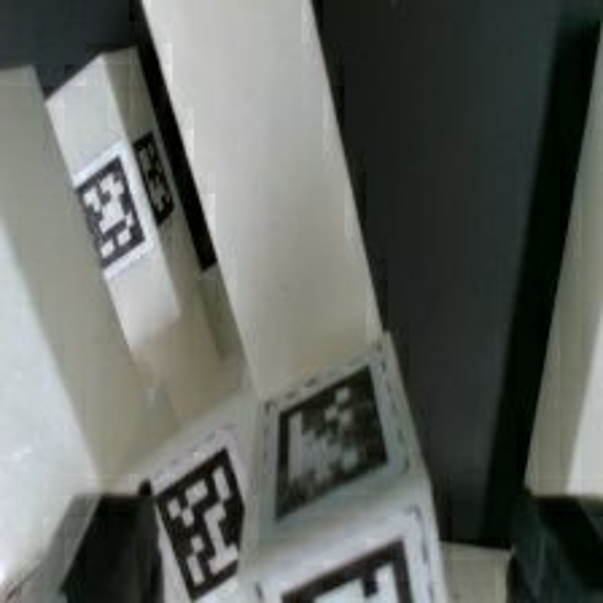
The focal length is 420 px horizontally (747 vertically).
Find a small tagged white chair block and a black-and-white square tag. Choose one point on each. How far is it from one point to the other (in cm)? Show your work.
Small tagged white chair block: at (249, 84), depth ~ 9.4 cm
Black-and-white square tag: at (200, 504), depth ~ 11.1 cm
Difference in the image plane ~ 5.9 cm
Depth difference = 11.1 - 9.4 = 1.7 cm
Distance = sqrt(difference in the image plane**2 + depth difference**2) = sqrt(5.9**2 + 1.7**2) = 6.1 cm
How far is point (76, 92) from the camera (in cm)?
16.4
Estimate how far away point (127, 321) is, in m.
0.174
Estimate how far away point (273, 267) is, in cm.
10.2
